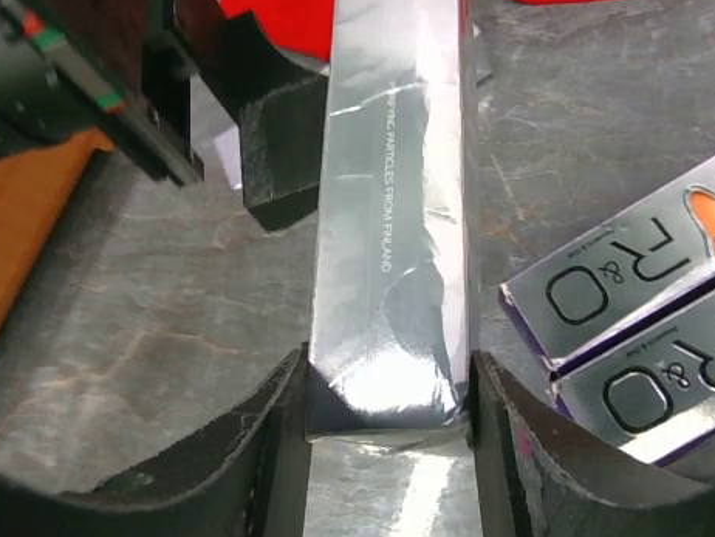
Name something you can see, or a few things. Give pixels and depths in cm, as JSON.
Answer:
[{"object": "long plain silver toothpaste box", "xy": [389, 172], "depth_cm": 14.8}]

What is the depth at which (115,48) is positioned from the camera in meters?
0.167

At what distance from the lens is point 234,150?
37.5 centimetres

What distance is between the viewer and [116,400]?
1.272 ft

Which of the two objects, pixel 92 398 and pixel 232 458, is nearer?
pixel 232 458

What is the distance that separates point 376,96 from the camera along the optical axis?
0.515ft

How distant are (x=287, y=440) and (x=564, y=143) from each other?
290mm

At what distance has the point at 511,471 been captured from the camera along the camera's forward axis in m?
0.076

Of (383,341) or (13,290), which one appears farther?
(13,290)

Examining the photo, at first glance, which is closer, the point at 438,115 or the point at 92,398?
the point at 438,115

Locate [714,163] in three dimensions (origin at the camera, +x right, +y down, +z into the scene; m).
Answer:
(0.159, -0.047, 0.259)

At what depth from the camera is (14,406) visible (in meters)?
0.418

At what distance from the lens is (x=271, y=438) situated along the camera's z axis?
93 millimetres

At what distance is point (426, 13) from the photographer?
0.164 meters

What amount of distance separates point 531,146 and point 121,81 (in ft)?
0.783

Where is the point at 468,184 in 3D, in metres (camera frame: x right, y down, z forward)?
(0.028, -0.021, 0.152)

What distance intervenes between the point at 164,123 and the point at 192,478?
0.143 meters

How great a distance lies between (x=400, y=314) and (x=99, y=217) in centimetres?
37.6
